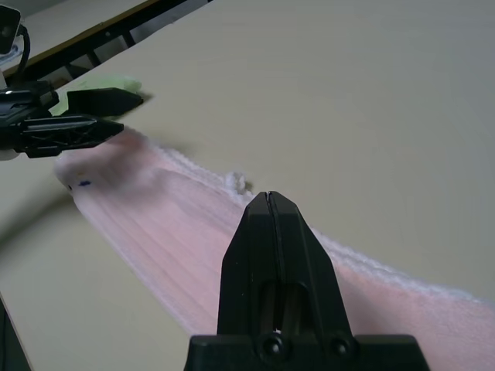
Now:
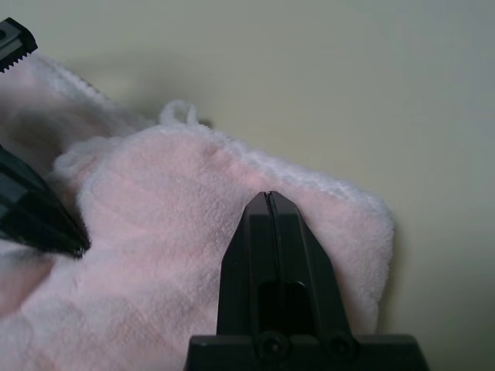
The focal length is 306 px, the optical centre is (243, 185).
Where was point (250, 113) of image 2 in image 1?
[317, 213]
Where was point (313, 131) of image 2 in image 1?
[359, 228]
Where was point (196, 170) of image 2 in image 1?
hidden
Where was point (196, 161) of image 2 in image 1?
hidden
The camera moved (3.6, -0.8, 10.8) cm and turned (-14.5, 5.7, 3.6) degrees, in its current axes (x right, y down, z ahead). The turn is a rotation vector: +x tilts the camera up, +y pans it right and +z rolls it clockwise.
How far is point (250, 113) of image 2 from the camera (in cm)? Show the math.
Same point in image 1: (317, 213)
Lens distortion: small
Without the rotation = (317, 213) rotated by (14.5, -5.7, -3.6) degrees = (285, 131)
Shift in x = 285 − 250 = 35 px
Pixels from centre = 285 − 243 = 42 px
Depth = (focal length × move right − pixels from centre × move ahead) ÷ shift = (306 × 3.6 − 42 × 10.8) ÷ 35 = (1101.6 − 453.6) ÷ 35 = 648 ÷ 35 = 18.5 cm
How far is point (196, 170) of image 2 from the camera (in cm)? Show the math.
Same point in image 1: hidden, so can't triangulate
Depth ≈ 13.4 cm
